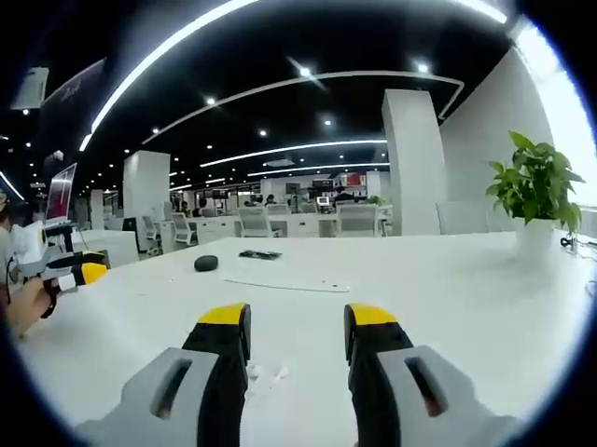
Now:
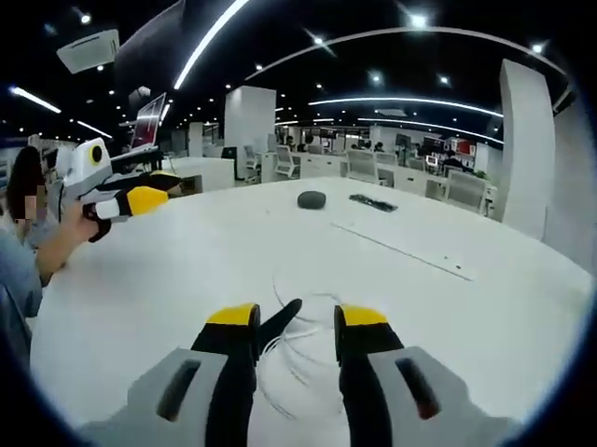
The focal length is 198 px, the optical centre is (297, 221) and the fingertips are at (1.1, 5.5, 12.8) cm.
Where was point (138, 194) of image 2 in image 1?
[88, 268]
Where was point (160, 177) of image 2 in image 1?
[90, 255]
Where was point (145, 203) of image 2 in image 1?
[93, 275]
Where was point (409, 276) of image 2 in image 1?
[289, 302]
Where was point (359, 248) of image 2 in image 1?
[248, 294]
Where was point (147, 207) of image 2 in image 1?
[95, 278]
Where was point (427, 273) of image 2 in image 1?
[307, 298]
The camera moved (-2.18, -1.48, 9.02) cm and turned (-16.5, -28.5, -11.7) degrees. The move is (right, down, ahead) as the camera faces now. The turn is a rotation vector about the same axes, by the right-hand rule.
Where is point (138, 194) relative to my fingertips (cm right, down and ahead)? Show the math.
Match in image 1: (88, 268)
Lens distortion: too large to triangulate
Depth by eye ≈ 17.3 cm
Right of the camera ≈ -18.4 cm
Down from the camera ≈ -3.2 cm
Offset = (right, down, depth) − fingertips = (-18.4, -3.2, 17.3) − (1.1, 5.5, 12.8) = (-19.5, -8.7, 4.5) cm
Between the fingers? no
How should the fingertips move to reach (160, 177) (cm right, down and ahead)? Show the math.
Match in image 1: (90, 255)
Lens distortion: too large to triangulate
Depth by eye ≈ 21.1 cm
Right of the camera ≈ -18.0 cm
Down from the camera ≈ -5.9 cm
Offset = (right, down, depth) − fingertips = (-18.0, -5.9, 21.1) − (1.1, 5.5, 12.8) = (-19.1, -11.4, 8.3) cm
Between the fingers? no
